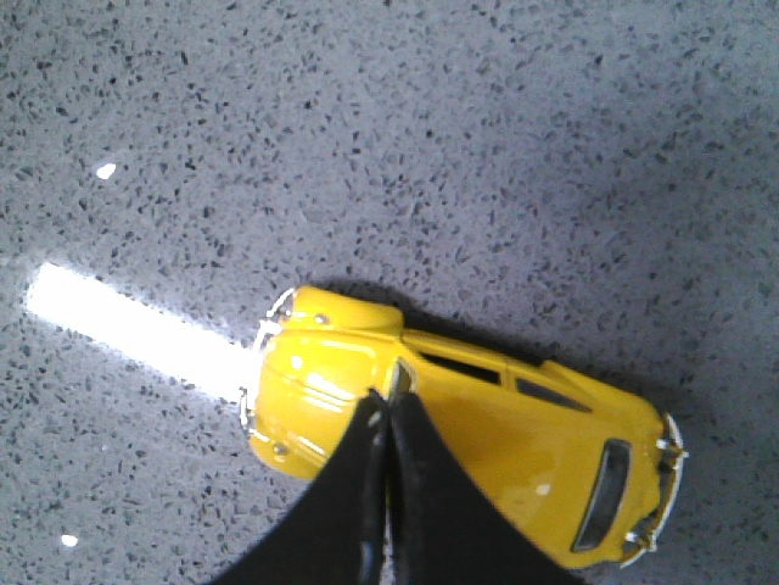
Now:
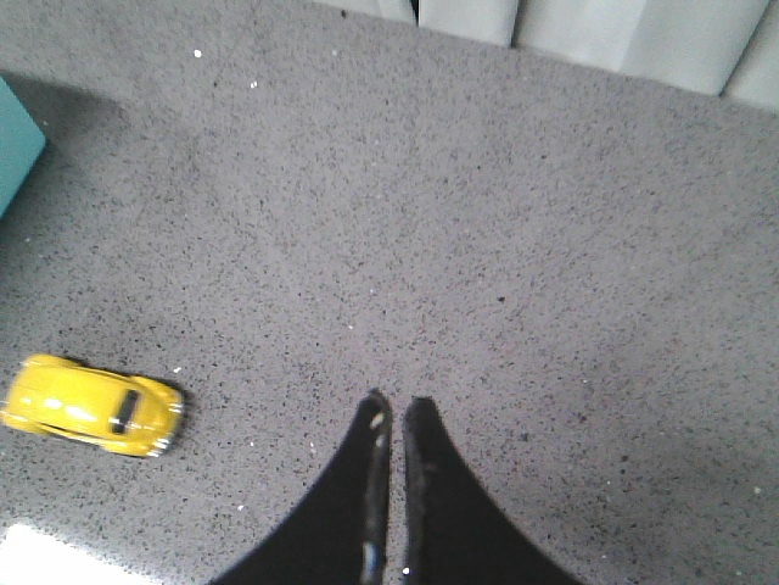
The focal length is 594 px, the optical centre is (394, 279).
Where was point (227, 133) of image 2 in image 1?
out of view
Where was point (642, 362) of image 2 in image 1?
out of view
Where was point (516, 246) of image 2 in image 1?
out of view
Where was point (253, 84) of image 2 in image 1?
out of view
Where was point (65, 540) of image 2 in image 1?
out of view
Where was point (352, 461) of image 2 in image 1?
on the gripper
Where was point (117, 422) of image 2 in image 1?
out of view
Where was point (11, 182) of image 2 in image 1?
out of view
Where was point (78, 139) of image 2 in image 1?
out of view
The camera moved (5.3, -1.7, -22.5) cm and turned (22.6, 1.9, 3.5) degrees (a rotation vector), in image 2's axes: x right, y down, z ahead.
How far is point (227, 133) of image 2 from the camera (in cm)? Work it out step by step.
Match in image 1: out of view, so can't triangulate
Depth by eye ≈ 46.7 cm
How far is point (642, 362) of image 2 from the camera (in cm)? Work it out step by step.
Match in image 1: out of view, so can't triangulate
Depth by eye ≈ 38.5 cm
